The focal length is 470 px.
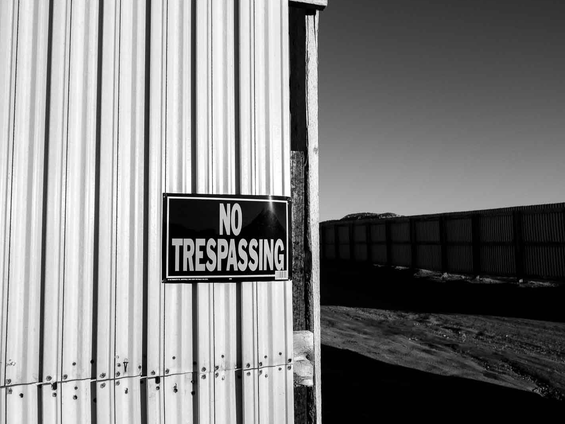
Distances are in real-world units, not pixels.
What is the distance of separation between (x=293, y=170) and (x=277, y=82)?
479 mm

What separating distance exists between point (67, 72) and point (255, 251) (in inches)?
48.1

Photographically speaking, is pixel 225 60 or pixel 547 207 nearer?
pixel 225 60

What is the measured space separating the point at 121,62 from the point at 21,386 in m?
1.53

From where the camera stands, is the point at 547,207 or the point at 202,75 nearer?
the point at 202,75

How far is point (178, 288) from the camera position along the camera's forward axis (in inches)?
88.7

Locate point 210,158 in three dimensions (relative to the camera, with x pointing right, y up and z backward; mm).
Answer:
(-359, 268, -2338)

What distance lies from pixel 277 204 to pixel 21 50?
1373mm

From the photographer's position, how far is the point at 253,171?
2408 millimetres

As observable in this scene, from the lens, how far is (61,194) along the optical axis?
214 centimetres

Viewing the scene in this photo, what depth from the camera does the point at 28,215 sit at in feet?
6.88

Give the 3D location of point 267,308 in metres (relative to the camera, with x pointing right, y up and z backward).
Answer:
(-0.08, -0.50, -2.39)

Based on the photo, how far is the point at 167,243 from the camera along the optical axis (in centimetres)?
225

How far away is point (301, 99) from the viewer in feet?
8.59

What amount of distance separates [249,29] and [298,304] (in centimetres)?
149

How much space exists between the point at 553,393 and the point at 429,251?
14976mm

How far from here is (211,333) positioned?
2277 mm

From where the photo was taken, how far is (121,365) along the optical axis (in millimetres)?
2162

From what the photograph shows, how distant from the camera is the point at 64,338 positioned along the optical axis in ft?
6.89

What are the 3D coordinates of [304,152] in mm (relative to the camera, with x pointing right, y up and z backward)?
(126, 333, -2595)

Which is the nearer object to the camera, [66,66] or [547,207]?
[66,66]
